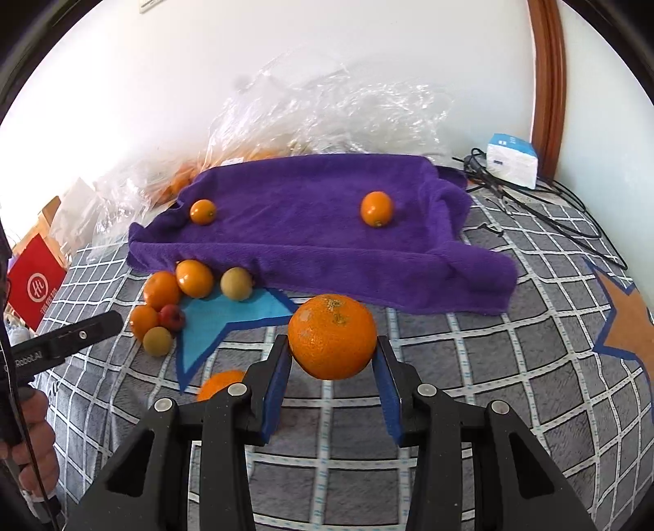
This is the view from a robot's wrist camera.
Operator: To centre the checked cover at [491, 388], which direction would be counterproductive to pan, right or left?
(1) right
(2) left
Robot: (2)
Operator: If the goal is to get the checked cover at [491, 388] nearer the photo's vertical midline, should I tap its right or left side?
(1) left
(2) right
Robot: (2)
